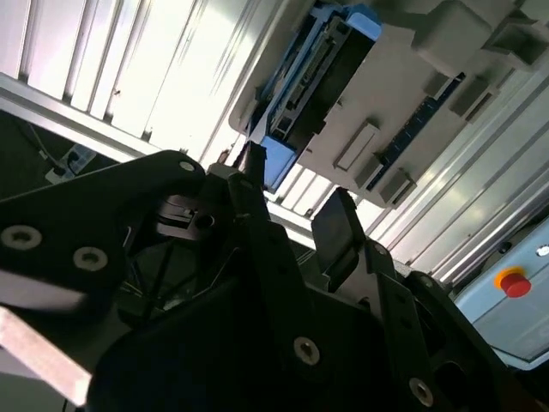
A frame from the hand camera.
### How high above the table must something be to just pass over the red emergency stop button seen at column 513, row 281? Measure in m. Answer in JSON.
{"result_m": 0.061}

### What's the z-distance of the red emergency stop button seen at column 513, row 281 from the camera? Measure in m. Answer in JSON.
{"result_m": 0.395}

